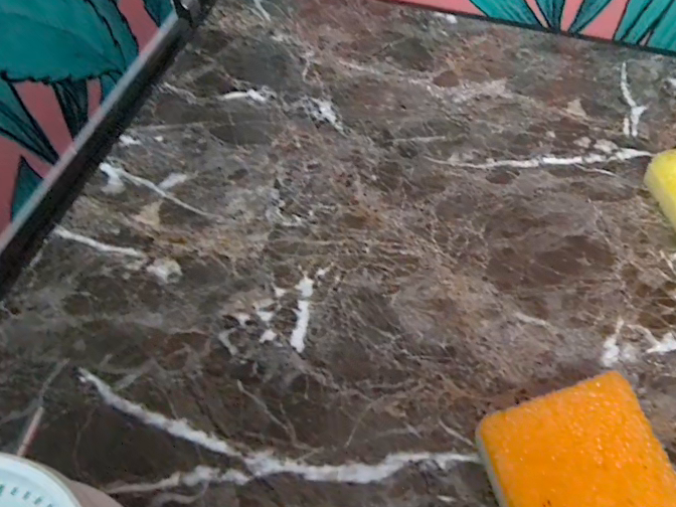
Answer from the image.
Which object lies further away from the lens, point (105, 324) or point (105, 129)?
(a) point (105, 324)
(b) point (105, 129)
(b) point (105, 129)

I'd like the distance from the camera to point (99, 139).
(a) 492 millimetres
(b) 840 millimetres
(a) 492 millimetres

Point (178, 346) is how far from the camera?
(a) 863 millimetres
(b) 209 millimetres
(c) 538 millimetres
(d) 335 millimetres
(d) 335 millimetres

